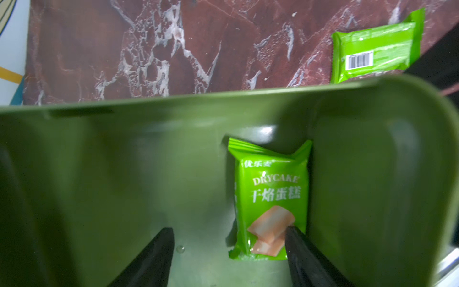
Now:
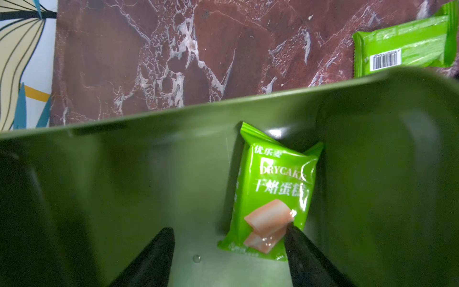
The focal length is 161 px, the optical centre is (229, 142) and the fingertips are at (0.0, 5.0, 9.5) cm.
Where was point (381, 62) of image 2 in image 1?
[356, 62]
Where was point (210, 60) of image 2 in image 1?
[197, 50]
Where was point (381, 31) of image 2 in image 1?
[357, 33]
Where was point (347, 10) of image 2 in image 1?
[328, 10]
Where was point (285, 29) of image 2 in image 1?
[270, 24]
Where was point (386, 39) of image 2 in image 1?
[361, 40]
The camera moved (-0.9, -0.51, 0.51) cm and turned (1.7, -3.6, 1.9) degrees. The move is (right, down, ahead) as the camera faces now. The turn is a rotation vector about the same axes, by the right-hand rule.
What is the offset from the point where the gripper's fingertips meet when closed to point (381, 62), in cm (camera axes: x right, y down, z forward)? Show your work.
Match in image 1: (356, 62)
Lens distortion: small
With the camera's turn undone = (356, 62) rotated by (-1.7, 3.6, -1.9) degrees = (368, 59)
Parallax in x = 368 - 381 = -13 px
Pixels from centre = 368 - 229 = 139 px
Depth = (focal length * move right - pixels from centre * move ahead) / parallax = (161 * (-0.9) - 139 * 0.51) / (-13) = (-144.9 - 70.89) / (-13) = -215.79 / (-13) = 16.6 cm
Right of the camera: about 15.8 cm
Down from the camera: about -7.8 cm
From the fingertips = (right, down, depth) - fingertips = (15.8, -7.8, 16.6) - (0.0, 5.0, 9.5) = (15.8, -12.8, 7.1) cm
If I closed now, would that point be between the fingertips? no
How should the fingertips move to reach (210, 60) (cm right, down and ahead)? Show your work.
Match in image 1: (197, 50)
Lens distortion: small
With the camera's turn undone = (197, 50) rotated by (-1.7, 3.6, -1.9) degrees = (205, 58)
Parallax in x = 205 - 210 = -5 px, too small to triangulate
Depth: about 23.1 cm
Right of the camera: about -2.6 cm
Down from the camera: about -11.0 cm
From the fingertips = (right, down, depth) - fingertips = (-2.6, -11.0, 23.1) - (0.0, 5.0, 9.5) = (-2.6, -16.0, 13.6) cm
If I closed now, would that point be between the fingertips? no
